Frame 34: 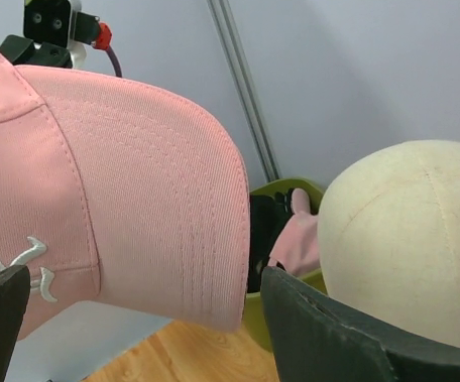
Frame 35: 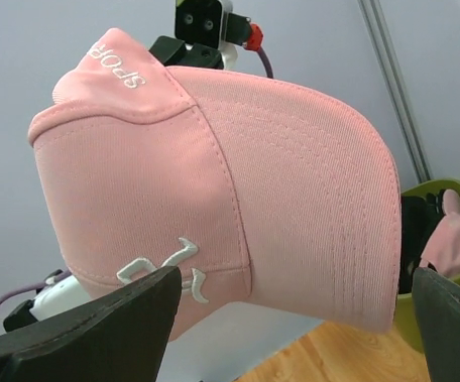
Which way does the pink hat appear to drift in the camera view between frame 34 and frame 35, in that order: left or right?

right

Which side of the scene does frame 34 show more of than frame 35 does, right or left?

right

